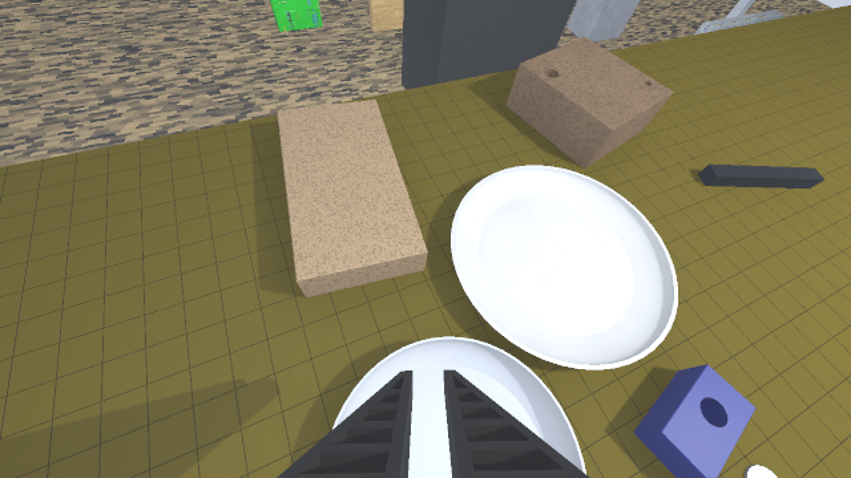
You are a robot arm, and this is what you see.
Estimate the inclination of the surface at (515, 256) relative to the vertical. about 90 degrees
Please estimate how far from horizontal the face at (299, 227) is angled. about 0 degrees
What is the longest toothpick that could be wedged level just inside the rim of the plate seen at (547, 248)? about 18.7 cm
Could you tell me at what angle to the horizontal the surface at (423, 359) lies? about 34 degrees
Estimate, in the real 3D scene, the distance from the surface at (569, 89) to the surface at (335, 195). about 26.4 cm
